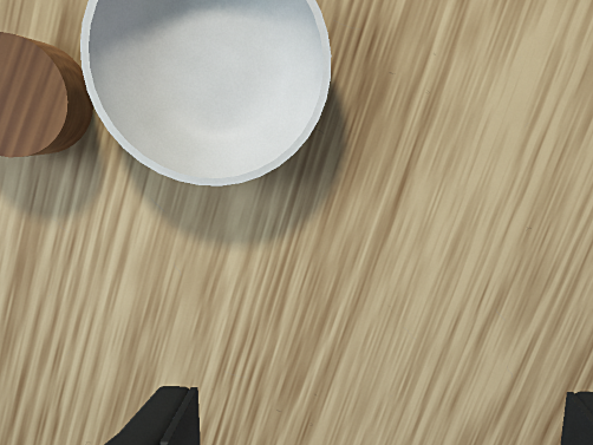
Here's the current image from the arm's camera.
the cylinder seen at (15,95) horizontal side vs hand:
Left.
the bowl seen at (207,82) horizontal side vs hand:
Left.
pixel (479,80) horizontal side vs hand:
Right.
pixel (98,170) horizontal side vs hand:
Left.
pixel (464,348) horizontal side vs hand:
Right.
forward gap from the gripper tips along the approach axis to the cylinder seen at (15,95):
12.8 cm.
